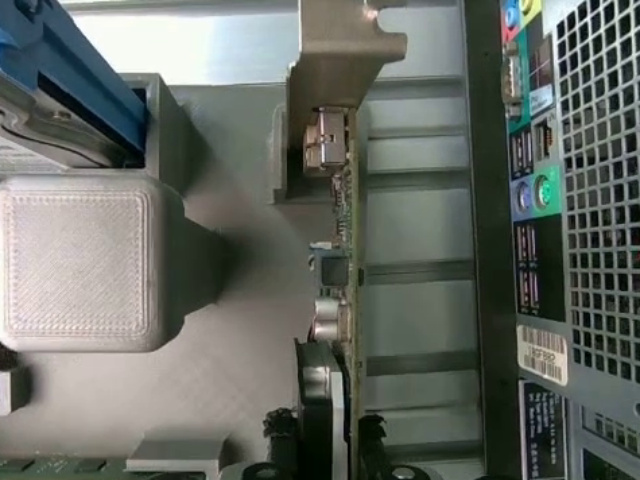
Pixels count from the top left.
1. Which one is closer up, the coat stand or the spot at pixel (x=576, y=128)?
Not in the image
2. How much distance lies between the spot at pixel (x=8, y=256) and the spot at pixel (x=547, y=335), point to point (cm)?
17.5 centimetres
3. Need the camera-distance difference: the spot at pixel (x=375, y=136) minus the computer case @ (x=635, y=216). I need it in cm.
8.9 centimetres
